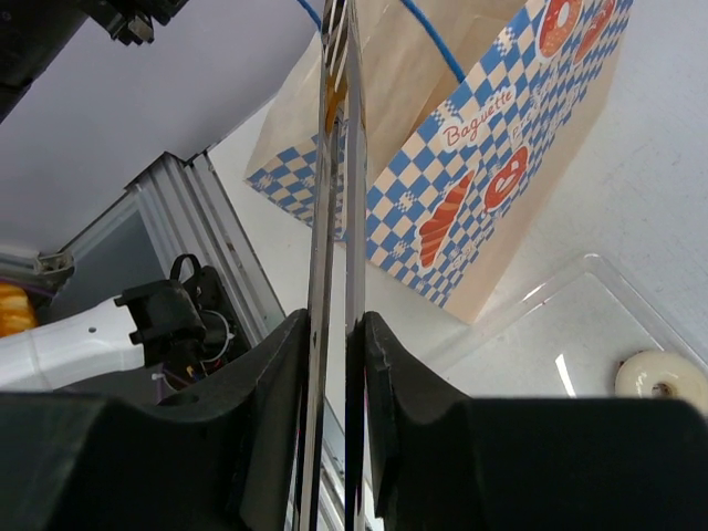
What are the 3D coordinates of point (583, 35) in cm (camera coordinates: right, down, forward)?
(15.4, -15.8, 28.7)

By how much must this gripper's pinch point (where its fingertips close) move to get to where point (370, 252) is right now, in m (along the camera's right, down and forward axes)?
(0.015, -0.028, 0.099)

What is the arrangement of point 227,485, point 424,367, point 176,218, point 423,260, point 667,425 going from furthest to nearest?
point 176,218 → point 423,260 → point 424,367 → point 227,485 → point 667,425

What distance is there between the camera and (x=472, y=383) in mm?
451

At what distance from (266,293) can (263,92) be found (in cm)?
32.3

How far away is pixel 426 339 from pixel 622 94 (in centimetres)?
33.3

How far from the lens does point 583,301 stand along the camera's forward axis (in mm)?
427

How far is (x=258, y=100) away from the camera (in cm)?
68.0

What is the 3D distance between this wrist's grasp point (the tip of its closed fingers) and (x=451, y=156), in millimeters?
143

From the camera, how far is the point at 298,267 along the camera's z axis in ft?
1.824

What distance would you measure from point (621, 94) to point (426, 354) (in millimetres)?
345

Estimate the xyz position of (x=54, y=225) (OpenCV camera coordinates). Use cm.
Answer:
(-47.6, -7.5, 68.2)

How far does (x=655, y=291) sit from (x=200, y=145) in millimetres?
647

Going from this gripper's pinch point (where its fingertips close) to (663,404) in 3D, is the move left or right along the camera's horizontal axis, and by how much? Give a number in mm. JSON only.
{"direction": "right", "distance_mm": 31}

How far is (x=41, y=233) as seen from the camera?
68.2 cm

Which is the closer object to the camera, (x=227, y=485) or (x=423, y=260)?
(x=227, y=485)

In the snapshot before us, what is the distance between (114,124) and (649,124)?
65.2 centimetres

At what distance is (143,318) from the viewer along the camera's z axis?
0.440 metres

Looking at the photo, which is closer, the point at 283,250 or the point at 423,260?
the point at 423,260

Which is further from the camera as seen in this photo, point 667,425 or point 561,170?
point 561,170

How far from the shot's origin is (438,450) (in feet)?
0.134

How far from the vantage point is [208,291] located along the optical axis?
1.941 feet

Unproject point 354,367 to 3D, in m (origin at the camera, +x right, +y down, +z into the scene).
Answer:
(0.000, 0.028, 0.128)

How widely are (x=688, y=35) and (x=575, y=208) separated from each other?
8.25 inches

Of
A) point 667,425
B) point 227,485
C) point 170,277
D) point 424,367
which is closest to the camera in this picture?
point 667,425

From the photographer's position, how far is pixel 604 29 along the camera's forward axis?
309 mm

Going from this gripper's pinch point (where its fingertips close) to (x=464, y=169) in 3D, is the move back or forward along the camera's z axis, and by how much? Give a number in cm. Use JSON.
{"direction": "forward", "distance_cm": 11.5}
